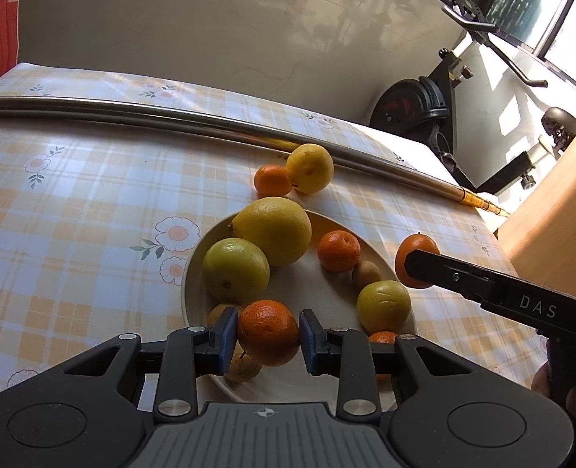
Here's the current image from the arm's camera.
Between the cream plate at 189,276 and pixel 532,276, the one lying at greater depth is pixel 532,276.
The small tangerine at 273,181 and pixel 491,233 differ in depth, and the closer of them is the small tangerine at 273,181.
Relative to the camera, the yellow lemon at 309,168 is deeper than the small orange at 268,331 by 20.1 cm.
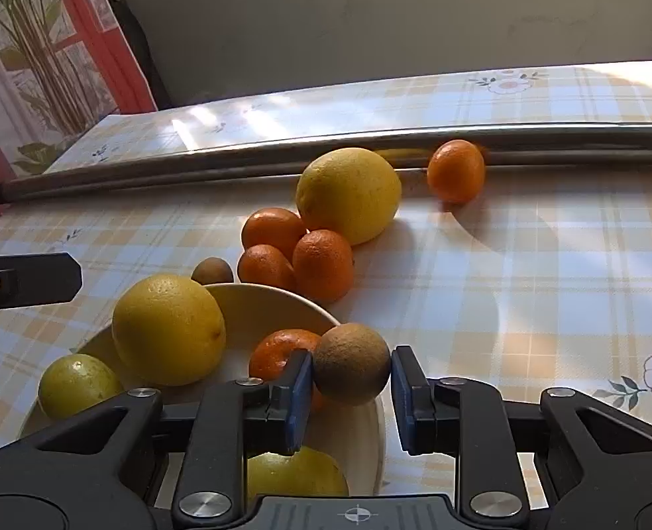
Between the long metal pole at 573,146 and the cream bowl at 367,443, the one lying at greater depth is the long metal pole.
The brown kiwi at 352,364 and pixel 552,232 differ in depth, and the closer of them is the brown kiwi at 352,364.
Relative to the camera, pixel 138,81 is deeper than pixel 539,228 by 78.8 cm.
